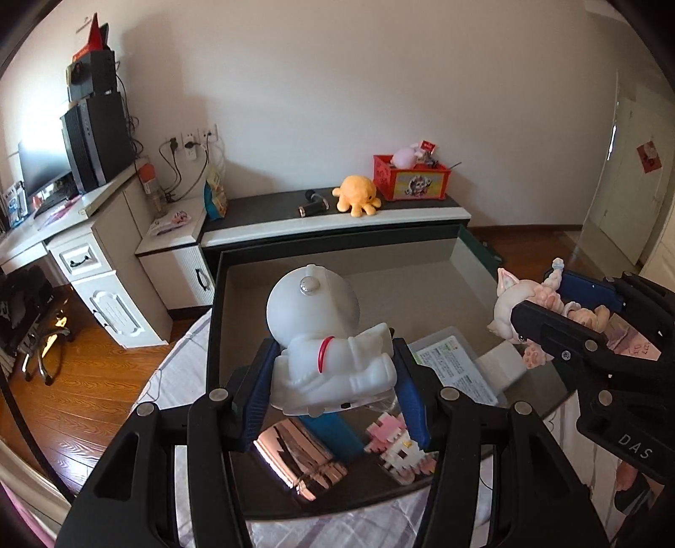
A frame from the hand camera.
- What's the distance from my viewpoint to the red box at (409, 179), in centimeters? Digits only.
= 108.3
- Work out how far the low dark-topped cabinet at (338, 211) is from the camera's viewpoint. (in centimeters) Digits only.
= 105.4
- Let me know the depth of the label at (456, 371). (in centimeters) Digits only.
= 17.6
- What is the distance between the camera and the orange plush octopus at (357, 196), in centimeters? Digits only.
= 100.1
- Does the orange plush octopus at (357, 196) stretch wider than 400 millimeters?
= No
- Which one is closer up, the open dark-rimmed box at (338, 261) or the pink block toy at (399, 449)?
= pink block toy
